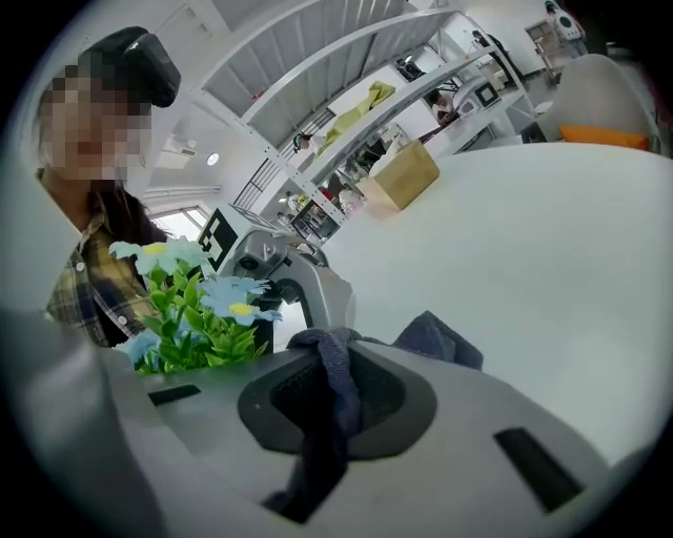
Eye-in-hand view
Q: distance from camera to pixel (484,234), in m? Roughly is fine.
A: 0.13 m
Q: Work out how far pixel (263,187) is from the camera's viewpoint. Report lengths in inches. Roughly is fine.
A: 254 in
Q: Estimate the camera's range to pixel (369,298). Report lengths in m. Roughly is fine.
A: 0.20 m
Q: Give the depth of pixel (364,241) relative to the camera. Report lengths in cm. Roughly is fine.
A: 34 cm
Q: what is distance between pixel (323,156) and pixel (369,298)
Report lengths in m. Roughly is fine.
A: 0.70 m
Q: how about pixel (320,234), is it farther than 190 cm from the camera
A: yes
